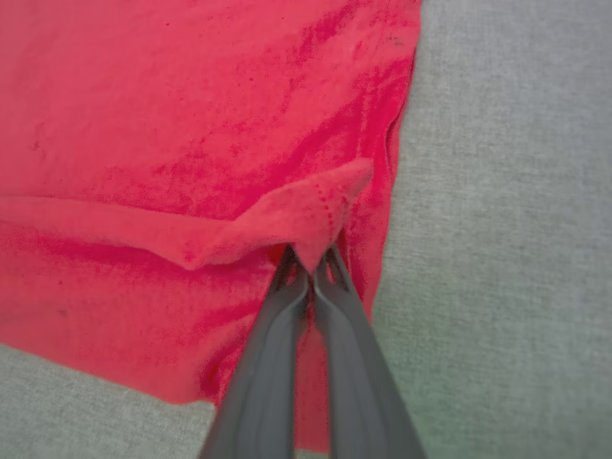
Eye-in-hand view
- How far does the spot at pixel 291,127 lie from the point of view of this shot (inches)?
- ~5.6in
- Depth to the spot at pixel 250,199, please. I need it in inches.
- ~5.3in
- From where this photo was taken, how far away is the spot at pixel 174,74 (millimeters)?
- ~161mm
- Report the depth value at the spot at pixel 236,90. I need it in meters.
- ~0.152m
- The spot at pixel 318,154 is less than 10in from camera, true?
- yes
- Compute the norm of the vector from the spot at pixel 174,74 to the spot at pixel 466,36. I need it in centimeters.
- ~15.1cm
